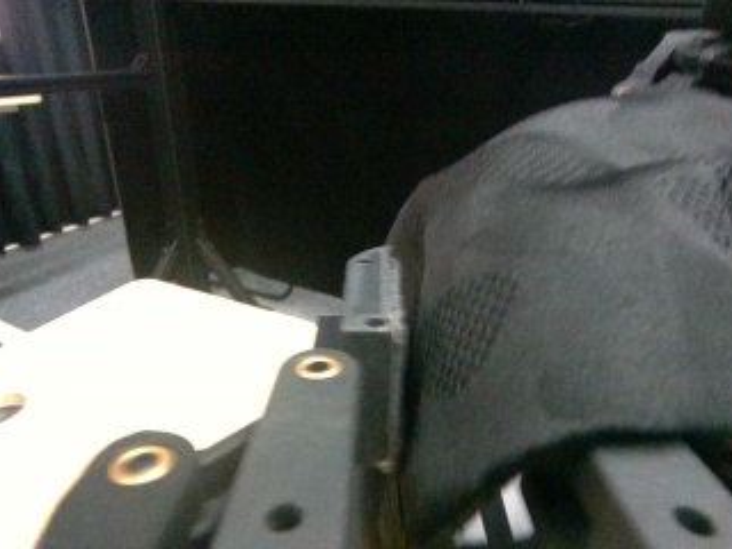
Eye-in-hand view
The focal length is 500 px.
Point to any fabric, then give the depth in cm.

(x=595, y=284), 7 centimetres

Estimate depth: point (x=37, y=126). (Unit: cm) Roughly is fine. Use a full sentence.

From where the picture was taken, point (x=37, y=126) is about 203 centimetres away.

